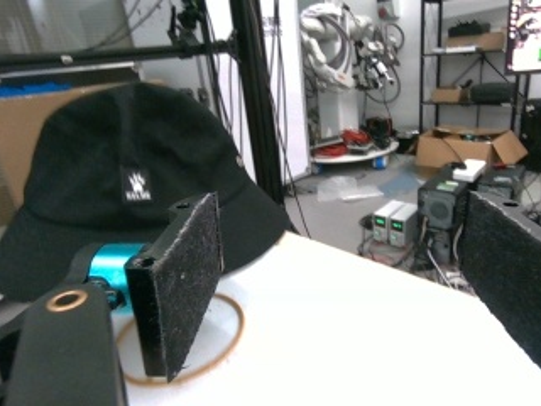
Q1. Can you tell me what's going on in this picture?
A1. A gripper with dark, flat fingers is held over a white table beside a black bucket hat, with a cluttered lab containing a white robot arm, shelves and cardboard boxes behind it.

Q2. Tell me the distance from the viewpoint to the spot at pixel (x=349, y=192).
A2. About 101.3 inches.

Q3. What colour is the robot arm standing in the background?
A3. Mostly white

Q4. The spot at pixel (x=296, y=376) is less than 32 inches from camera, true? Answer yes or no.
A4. Yes.

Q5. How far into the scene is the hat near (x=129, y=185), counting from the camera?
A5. About 13.1 inches from the camera.

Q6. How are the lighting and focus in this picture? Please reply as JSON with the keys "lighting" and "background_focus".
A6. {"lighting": "bright, with the white tabletop washed out", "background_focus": "slightly soft"}

